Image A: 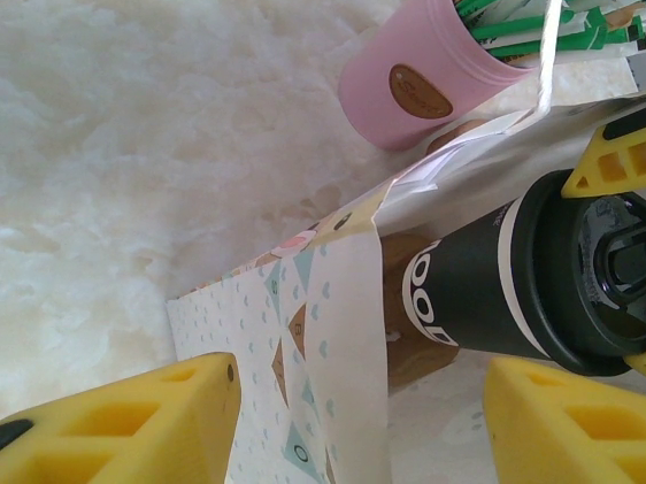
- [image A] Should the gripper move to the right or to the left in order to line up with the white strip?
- right
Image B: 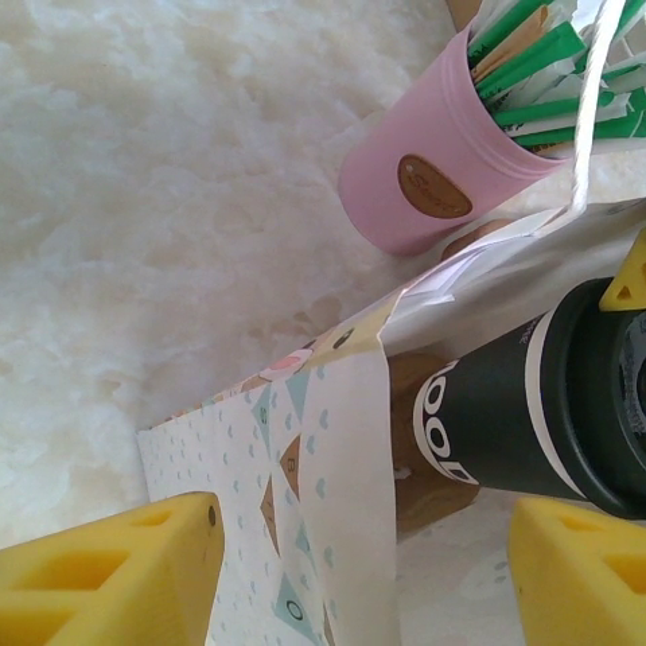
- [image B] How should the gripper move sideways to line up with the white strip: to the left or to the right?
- right
